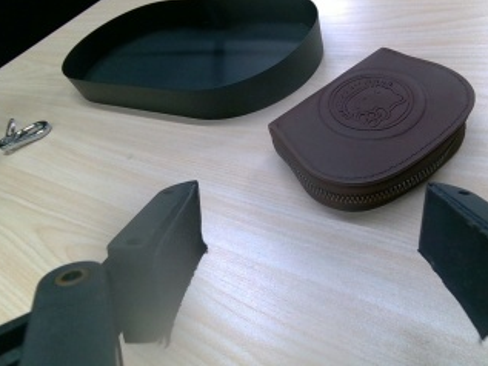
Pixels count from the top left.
Prompt: From the viewpoint of someone looking out from the camera, is the brown pouch on their right or left?
[A] right [B] left
Response: [A] right

Prompt: After a pan to centre the brown pouch that goes twice as far as needed, on which side of centre does the brown pouch end up, right or left?
[A] left [B] right
Response: [A] left

